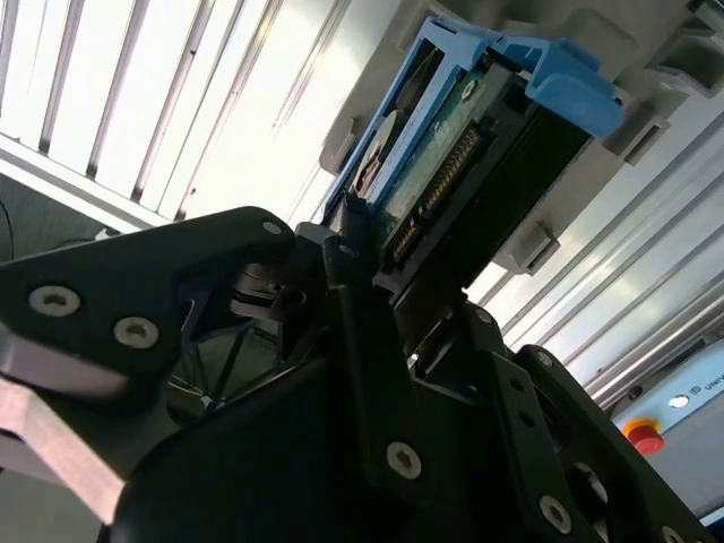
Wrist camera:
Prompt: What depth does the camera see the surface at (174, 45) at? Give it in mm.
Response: I'd say 325 millimetres.

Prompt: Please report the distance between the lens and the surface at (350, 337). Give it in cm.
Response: Its depth is about 8.4 centimetres.

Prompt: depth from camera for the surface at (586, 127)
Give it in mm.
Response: Close to 98 millimetres.

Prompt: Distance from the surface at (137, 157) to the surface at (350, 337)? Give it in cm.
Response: Around 35.7 centimetres.

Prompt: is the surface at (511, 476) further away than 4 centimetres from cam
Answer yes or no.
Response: yes

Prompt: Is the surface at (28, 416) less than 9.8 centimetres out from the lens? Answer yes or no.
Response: yes

